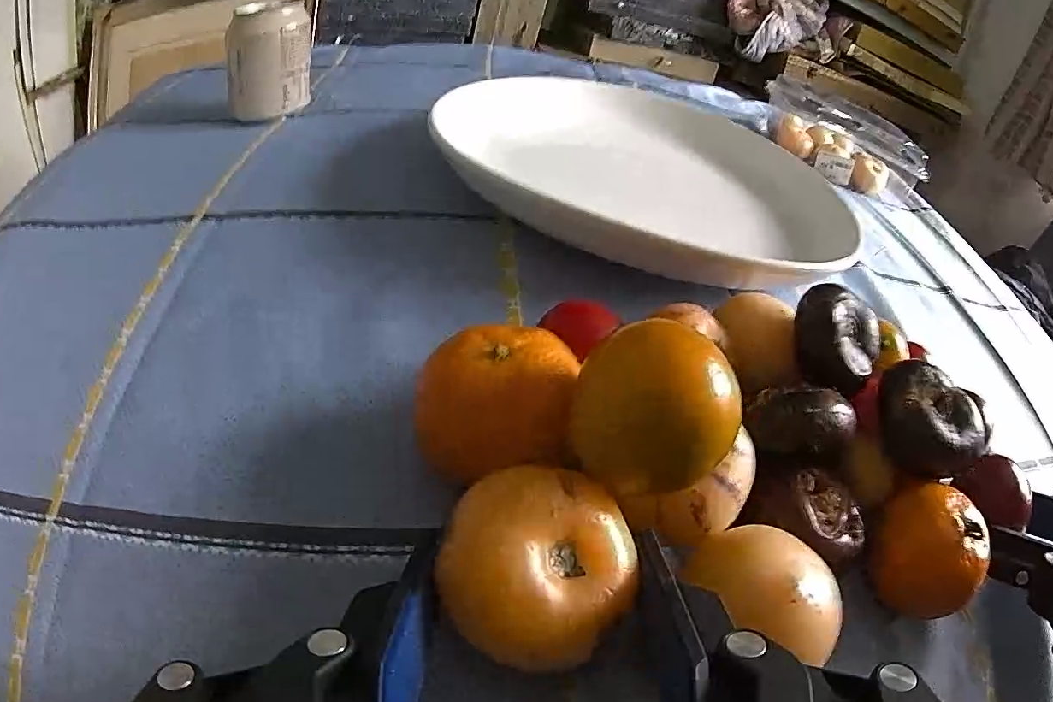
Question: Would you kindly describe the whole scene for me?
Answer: A pile of round orange, red, pale and dark brown produce sits on a cloth-covered table, with gripper jaws at the bottom of the view. Behind the pile is a large white dish with nothing in it, along with a can on the left and a clear plastic bag of pale round items on the right. Assorted wooden pieces and other household things are visible in the background.

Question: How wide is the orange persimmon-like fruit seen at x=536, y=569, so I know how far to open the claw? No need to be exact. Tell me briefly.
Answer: Best guess: 4 cm.

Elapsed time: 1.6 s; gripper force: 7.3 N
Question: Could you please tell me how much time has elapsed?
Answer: 1.6 s

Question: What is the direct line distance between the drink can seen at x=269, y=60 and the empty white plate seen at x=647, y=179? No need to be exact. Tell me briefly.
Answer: Around 27 cm, point to point.

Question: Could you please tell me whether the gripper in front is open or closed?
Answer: The gripper is open, with its jaws apart around a round orange item.

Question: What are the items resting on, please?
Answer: They are resting on a table covered with a blue cloth that has dark and yellow lines.

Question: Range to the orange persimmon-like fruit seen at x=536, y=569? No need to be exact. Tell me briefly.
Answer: Approximately 10 cm.

